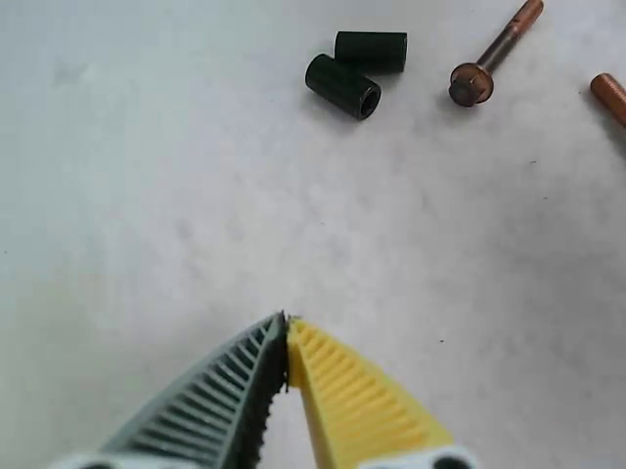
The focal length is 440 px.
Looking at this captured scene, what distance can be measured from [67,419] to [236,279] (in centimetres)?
8.1

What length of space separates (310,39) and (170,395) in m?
0.187

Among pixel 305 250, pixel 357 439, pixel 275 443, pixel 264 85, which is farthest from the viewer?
pixel 264 85

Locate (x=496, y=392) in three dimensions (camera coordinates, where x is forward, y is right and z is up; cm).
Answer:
(15.1, 6.2, -5.3)

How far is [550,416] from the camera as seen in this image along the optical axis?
5.72 inches

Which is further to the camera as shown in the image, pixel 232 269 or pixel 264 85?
pixel 264 85

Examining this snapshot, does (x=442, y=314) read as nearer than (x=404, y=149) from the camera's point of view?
Yes

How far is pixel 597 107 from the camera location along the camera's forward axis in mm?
185

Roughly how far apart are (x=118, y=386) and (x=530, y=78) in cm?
21.3

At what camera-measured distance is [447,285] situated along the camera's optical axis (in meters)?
0.167

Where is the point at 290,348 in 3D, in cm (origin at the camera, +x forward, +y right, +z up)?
(11.8, -0.7, -3.0)

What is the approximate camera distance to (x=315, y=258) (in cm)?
18.0

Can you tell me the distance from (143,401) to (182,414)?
9.1 cm

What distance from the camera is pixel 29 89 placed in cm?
24.1

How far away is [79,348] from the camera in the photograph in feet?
0.584

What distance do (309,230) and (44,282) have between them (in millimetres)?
118

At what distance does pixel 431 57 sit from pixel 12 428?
235 millimetres

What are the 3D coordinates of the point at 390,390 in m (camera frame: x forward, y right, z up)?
(0.097, 0.017, -0.034)

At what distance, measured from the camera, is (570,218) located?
6.66 inches

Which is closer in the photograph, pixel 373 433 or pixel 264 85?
pixel 373 433

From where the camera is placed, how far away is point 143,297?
0.602 ft

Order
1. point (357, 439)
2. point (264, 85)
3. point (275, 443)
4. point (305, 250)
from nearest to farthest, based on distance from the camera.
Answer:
1. point (357, 439)
2. point (275, 443)
3. point (305, 250)
4. point (264, 85)

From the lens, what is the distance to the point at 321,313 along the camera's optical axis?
170mm
